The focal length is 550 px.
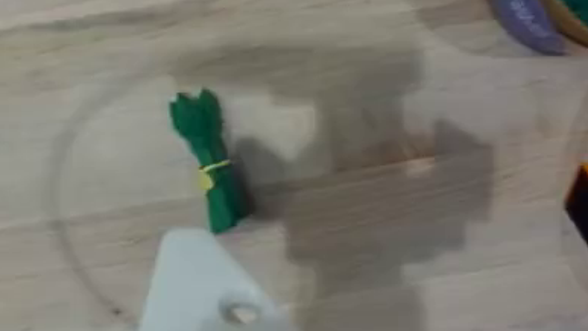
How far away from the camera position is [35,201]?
1.334ft

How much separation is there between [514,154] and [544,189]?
3.5 cm

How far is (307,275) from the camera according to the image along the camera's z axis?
1.337ft

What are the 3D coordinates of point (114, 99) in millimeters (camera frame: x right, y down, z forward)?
(-131, -48, 412)

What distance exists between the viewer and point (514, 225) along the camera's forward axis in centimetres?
41.3

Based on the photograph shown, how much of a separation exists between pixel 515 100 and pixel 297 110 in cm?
16.6

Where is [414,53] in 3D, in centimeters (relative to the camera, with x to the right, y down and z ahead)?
(9.0, -8.4, 41.7)

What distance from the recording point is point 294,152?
0.413 m

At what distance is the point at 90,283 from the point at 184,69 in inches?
6.74

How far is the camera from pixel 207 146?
392mm

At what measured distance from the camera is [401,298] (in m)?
0.409

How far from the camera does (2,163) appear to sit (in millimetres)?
408

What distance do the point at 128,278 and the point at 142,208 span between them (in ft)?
0.171

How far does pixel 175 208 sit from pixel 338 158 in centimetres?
12.6

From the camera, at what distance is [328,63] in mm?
416

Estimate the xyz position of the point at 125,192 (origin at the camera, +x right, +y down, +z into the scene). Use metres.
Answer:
(-0.123, 0.020, 0.408)

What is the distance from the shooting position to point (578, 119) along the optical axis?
417mm

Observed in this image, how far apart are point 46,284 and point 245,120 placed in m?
0.188
